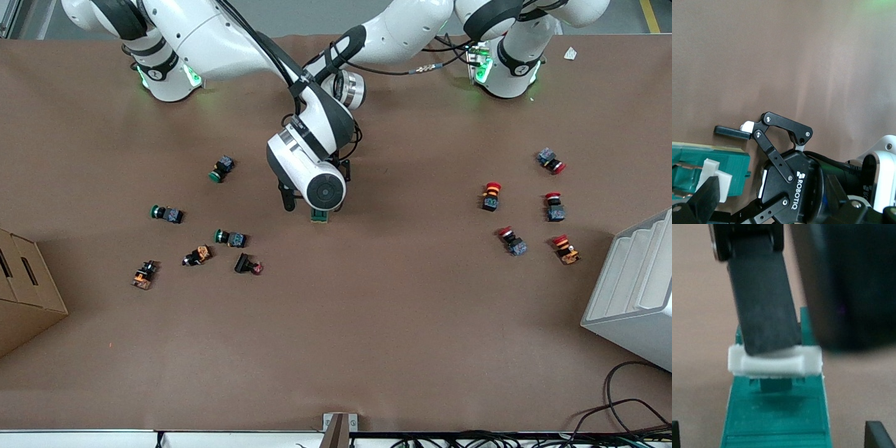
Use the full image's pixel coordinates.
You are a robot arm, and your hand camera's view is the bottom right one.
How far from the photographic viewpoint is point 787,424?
13.0 cm

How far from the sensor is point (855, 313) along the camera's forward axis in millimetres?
65

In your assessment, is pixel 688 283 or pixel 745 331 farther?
pixel 688 283

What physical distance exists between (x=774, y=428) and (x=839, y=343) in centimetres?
7.2

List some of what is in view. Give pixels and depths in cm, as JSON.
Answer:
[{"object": "white lever", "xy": [773, 360], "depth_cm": 12.0}]

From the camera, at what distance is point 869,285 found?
0.065 m

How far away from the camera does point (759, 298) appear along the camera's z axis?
0.390ft

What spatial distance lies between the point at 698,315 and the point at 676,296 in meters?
0.053

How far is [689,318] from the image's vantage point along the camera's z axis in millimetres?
276

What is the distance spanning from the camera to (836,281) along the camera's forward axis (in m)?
0.065

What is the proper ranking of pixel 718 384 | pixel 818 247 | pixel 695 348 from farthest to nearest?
pixel 695 348 > pixel 718 384 > pixel 818 247

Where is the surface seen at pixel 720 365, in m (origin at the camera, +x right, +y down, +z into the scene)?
(-0.043, 0.020, 0.217)

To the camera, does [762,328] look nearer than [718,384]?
Yes

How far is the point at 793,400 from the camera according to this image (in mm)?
140

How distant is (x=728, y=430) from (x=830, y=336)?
0.078 metres

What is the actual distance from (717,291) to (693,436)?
0.595ft

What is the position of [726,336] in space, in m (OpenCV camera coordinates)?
(-0.045, 0.000, 0.248)

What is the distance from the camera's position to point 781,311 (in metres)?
0.119
